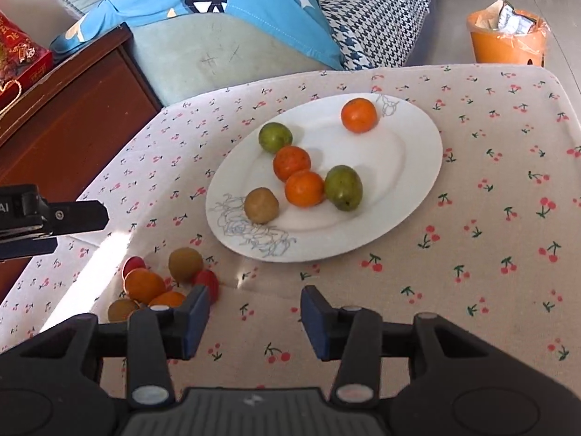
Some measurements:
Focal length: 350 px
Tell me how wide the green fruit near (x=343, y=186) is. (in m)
0.026 meters
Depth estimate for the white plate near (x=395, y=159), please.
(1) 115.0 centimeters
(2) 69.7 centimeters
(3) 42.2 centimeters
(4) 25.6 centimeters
(4)
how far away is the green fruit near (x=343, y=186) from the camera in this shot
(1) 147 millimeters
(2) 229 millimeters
(2)
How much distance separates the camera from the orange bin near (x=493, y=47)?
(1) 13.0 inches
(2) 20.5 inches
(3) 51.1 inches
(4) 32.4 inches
(2)
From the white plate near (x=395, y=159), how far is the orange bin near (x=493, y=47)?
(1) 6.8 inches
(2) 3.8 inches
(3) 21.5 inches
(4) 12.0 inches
(3)
